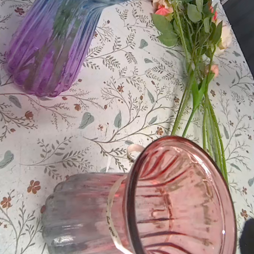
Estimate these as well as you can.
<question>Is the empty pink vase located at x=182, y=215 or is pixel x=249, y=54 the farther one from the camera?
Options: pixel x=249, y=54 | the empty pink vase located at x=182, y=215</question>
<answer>pixel x=249, y=54</answer>
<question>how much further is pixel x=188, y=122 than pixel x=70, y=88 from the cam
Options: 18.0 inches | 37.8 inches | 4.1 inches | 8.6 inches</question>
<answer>4.1 inches</answer>
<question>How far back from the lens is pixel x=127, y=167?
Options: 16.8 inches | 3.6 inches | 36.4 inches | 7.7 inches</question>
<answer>16.8 inches</answer>
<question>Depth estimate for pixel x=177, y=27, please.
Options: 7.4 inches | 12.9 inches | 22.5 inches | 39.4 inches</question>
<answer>22.5 inches</answer>
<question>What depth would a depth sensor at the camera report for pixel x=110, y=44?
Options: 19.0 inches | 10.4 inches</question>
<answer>19.0 inches</answer>
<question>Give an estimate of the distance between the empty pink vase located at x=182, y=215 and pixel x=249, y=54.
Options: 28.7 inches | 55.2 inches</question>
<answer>28.7 inches</answer>
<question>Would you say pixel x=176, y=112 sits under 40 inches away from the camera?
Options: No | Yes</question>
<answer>Yes</answer>
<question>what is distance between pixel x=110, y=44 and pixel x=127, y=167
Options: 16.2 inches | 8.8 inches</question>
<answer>8.8 inches</answer>
